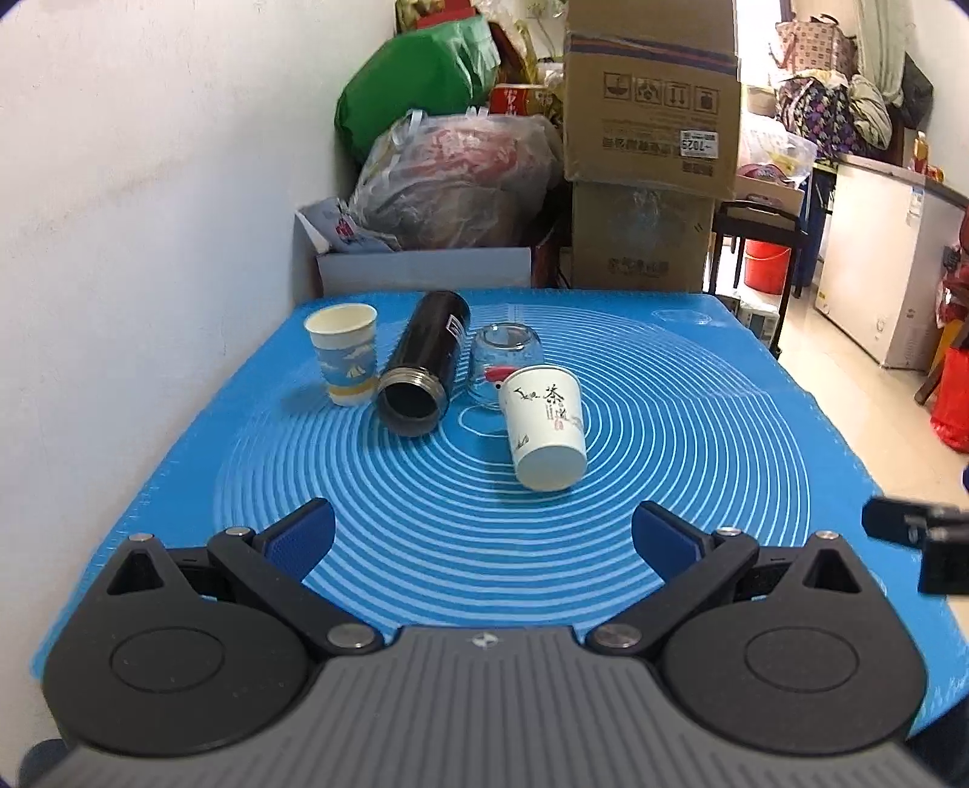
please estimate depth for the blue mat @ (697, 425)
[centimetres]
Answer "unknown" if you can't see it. approx. 39.9 cm
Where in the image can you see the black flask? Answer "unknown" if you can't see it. (426, 362)
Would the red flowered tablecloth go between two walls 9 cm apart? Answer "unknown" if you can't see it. unknown
